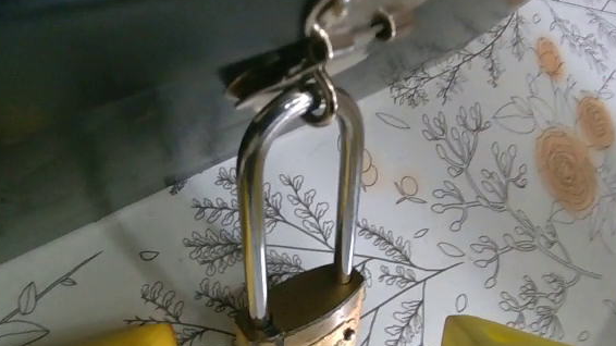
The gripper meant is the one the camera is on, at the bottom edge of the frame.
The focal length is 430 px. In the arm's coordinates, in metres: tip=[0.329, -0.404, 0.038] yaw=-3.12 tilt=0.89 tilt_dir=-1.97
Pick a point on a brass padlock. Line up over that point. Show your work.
Brass padlock: pixel (298, 326)
Where the gripper would land: (309, 340)
Gap right in the image: about -0.006 m
Gap up in the image: about 0.002 m
Image right, in the arm's axes = (cos(yaw), sin(yaw)) = (cos(-3.12), sin(-3.12)) = (-1.000, -0.022)
Image up, in the arm's axes = (-sin(yaw), cos(yaw)) = (0.022, -1.000)
Move = gap right * image right + gap up * image up = -0.006 * (-1.000, -0.022) + 0.002 * (0.022, -1.000) = (0.006, -0.002) m
New position = tip + move = (0.329, -0.404) + (0.006, -0.002) = (0.335, -0.406) m
Length of the move = sqrt(0.006^2 + (-0.002)^2) = 0.006 m
Lined up before moving (within 0.02 m)? 0.006 < 0.02, so yes
